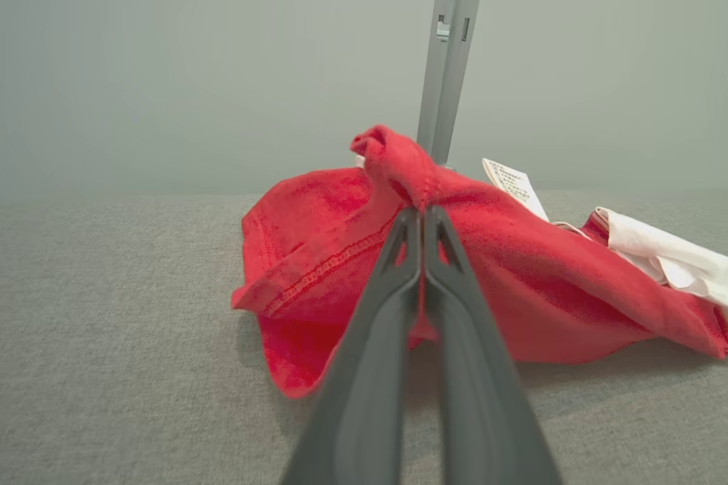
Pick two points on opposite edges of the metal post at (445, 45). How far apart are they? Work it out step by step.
Real size ≈ 6.7 cm
Opposite edges: (429, 43), (469, 50)
Size in pixels = sqrt((469 - 429)^2 + (50 - 43)^2) = 41 px
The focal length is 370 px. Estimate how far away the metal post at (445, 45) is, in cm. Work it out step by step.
Distance = focal length * real size / size in pixels = 370 * 6.7 / 41 = 60.5 cm
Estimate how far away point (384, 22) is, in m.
0.544
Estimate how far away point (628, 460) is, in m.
0.176
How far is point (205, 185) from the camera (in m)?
0.618
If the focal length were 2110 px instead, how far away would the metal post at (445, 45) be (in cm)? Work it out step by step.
Distance = focal length * real size / size in pixels = 2110 * 6.7 / 41 = 344.8 cm
